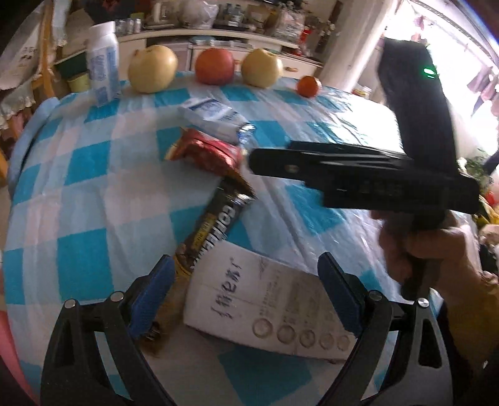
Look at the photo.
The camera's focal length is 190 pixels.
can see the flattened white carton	Yes
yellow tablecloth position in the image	Not found
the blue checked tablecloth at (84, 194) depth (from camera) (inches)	5
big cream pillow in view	No
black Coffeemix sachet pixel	(215, 228)
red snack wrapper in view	Yes
